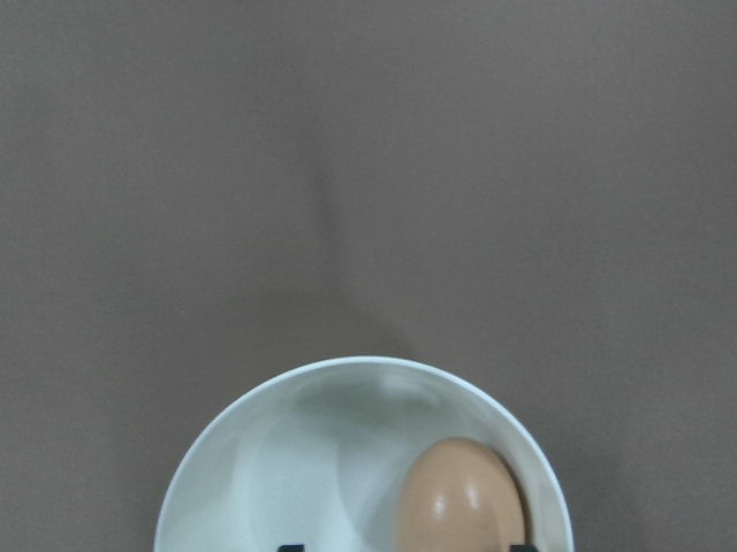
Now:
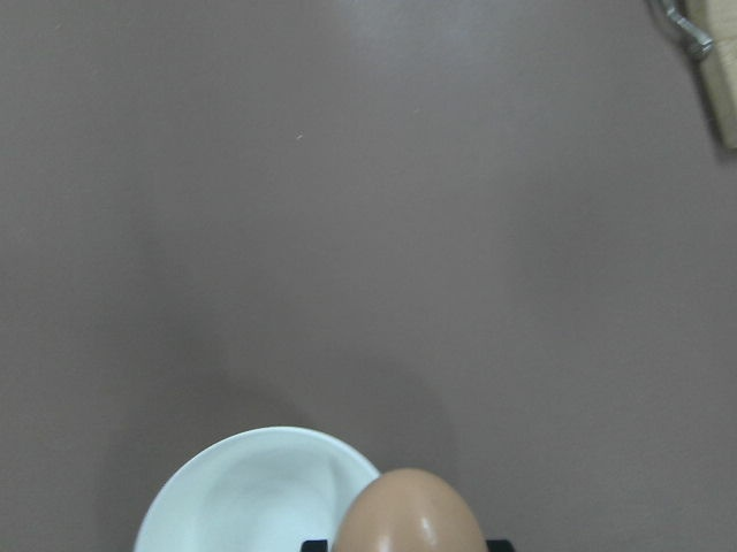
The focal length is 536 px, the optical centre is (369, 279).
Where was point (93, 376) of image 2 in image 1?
[205, 228]
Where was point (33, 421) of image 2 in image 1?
[126, 290]
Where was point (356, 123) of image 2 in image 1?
out of view
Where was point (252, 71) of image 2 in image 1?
out of view
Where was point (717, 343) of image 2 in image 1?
out of view
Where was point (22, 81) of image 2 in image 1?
out of view
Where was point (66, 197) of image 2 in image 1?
out of view
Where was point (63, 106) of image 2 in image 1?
out of view
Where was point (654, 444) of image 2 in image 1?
out of view
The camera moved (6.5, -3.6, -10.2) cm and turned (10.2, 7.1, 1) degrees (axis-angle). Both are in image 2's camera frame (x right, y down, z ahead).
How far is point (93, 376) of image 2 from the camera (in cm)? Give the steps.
Same point in image 1: (205, 228)
Lens distortion: small
Without the rotation = (205, 228) rotated by (-10.2, -7.1, -1) degrees = (129, 327)
Parallax in y = 327 - 376 = -49 px
Pixels from centre = 327 - 279 = 48 px
Depth = (focal length × move down - pixels from centre × move ahead) / parallax = (536 × (-3.6) - 48 × (-10.2)) / (-49) = (-1929.6 - (-489.6)) / (-49) = -1440 / (-49) = 29.4 cm
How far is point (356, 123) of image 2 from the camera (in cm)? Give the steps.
Same point in image 1: out of view, so can't triangulate
Estimated depth ≈ 33.7 cm
